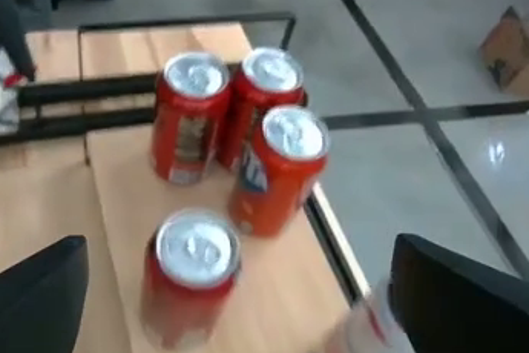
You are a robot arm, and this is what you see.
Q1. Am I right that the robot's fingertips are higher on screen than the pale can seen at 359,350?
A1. yes

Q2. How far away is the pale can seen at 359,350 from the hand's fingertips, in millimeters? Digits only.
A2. 239

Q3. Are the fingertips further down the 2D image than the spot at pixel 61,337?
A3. no

